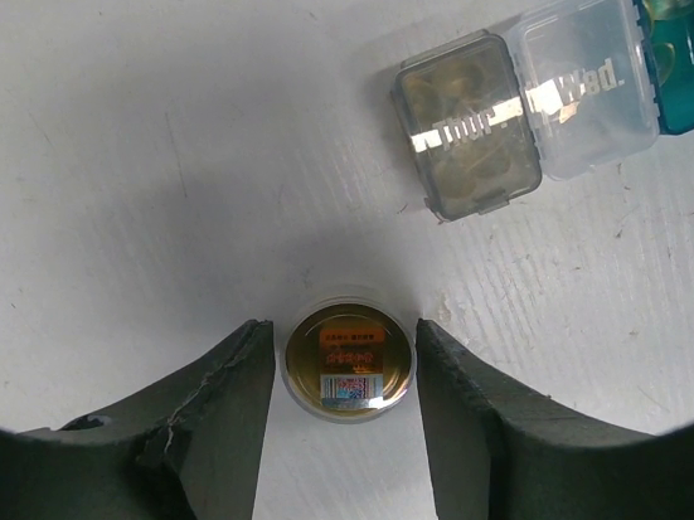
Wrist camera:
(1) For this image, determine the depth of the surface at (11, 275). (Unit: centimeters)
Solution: The distance between the lens and the surface at (11, 275) is 14.7 centimeters.
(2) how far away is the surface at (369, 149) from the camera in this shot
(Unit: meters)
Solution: The surface at (369, 149) sits 0.140 meters from the camera.
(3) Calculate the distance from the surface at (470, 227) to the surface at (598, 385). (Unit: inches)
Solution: The distance separating the surface at (470, 227) and the surface at (598, 385) is roughly 2.7 inches.
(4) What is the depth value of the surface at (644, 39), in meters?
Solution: The distance between the lens and the surface at (644, 39) is 0.114 meters.
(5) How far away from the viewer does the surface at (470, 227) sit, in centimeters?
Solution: From where the picture was taken, the surface at (470, 227) is about 14.6 centimeters away.
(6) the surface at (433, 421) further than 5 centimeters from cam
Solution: Yes.
